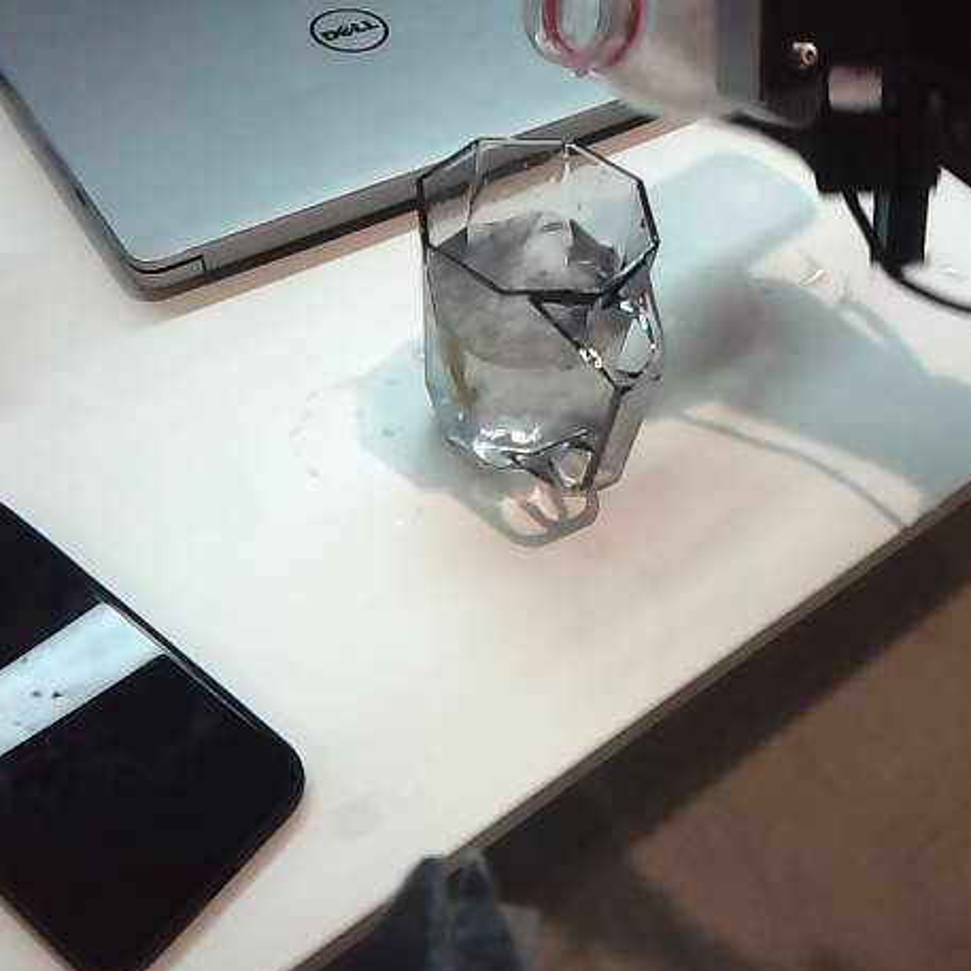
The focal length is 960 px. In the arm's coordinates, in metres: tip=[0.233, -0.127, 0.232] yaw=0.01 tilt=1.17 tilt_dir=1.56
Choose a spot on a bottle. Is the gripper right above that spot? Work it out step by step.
Bottle: pixel (646, 45)
Going straight down, the gripper lands: below the image
Gap right in the image ≈ 0.039 m
Gap up in the image ≈ 0.258 m
Image right, in the arm's axes = (cos(yaw), sin(yaw)) = (cos(0.01), sin(0.01)) = (1.000, 0.010)
Image up, in the arm's axes = (-sin(yaw), cos(yaw)) = (-0.010, 1.000)
Move = gap right × image right + gap up × image up = 0.039 × (1.000, 0.010) + 0.258 × (-0.010, 1.000) = (0.036, 0.258) m
Goal = tip + move = (0.233, -0.127) + (0.036, 0.258) = (0.269, 0.131) m
Length of the move = √(0.036² + 0.258²) = 0.260 m
Lined up (within 0.02 m)? 0.260 ≥ 0.02, so no
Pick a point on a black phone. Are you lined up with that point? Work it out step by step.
Black phone: pixel (71, 753)
Going straight down, the gripper lands: below the image
Gap right in the image ≈ -0.125 m
Gap up in the image ≈ 0.094 m
Image right, in the arm's axes = (cos(yaw), sin(yaw)) = (cos(0.01), sin(0.01)) = (1.000, 0.010)
Image up, in the arm's axes = (-sin(yaw), cos(yaw)) = (-0.010, 1.000)
Move = gap right × image right + gap up × image up = -0.125 × (1.000, 0.010) + 0.094 × (-0.010, 1.000) = (-0.126, 0.093) m
Goal = tip + move = (0.233, -0.127) + (-0.126, 0.093) = (0.107, -0.034) m
Length of the move = √((-0.126)² + 0.093²) = 0.157 m
Lined up (within 0.02 m)? 0.157 ≥ 0.02, so no
